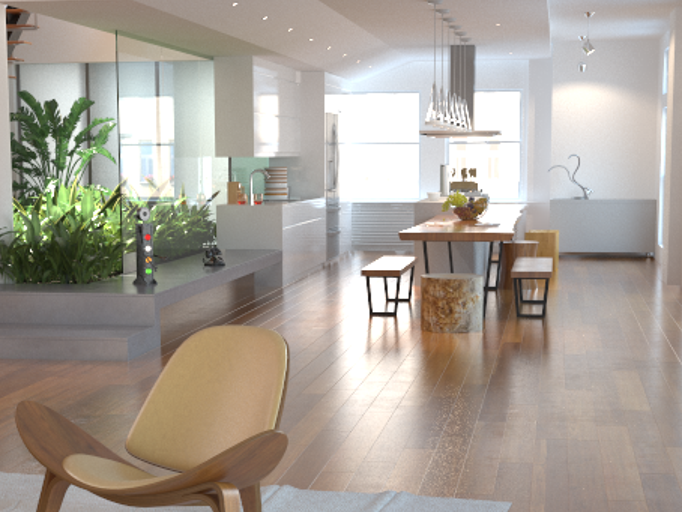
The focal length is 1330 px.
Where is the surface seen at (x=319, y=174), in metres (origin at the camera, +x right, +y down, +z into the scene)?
(-0.26, -0.94, 15.70)

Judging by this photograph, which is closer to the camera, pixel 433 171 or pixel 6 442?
pixel 6 442

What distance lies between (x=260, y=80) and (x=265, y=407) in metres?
9.64

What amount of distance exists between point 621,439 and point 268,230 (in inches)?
297

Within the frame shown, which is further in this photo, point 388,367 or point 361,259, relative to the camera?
point 361,259

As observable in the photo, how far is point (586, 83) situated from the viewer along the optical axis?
56.3ft

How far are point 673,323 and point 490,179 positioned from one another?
313 inches

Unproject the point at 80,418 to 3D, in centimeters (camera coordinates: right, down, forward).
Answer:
(-130, 81, 660)

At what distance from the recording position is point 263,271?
525 inches

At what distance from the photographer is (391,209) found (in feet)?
59.4

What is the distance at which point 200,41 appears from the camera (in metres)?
11.5

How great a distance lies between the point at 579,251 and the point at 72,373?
10069 millimetres

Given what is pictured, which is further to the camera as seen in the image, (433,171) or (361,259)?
(433,171)

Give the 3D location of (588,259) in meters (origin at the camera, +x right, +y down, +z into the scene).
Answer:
(3.08, 0.04, 16.70)

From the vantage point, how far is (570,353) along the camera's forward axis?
8746mm

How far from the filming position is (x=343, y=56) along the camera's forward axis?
14817 mm

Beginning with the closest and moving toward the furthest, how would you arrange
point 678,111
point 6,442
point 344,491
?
point 344,491 < point 6,442 < point 678,111

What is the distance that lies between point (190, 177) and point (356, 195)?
6150 millimetres

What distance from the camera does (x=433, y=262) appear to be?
523 inches

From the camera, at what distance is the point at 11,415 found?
6.69 m

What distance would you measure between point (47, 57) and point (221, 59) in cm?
211

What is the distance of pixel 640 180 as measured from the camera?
17133 millimetres

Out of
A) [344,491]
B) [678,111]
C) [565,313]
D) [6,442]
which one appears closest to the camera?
[344,491]
